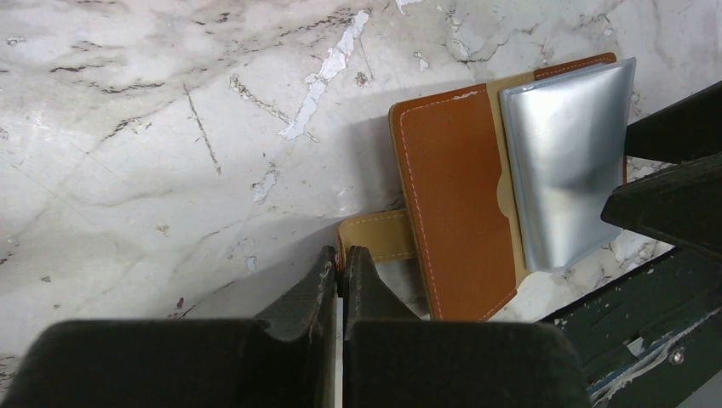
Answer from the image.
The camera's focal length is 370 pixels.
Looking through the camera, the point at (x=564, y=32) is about 192mm away.
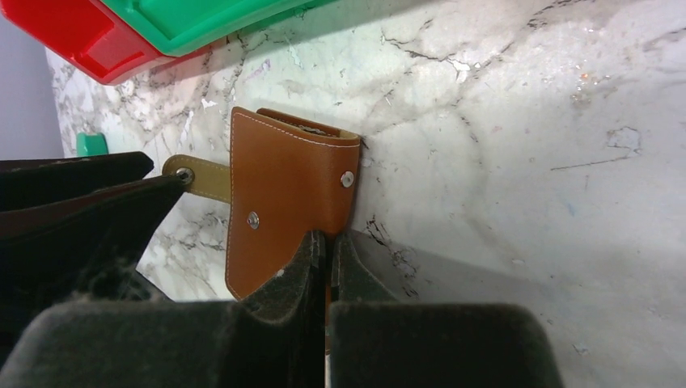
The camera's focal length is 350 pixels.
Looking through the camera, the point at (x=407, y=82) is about 124mm away.
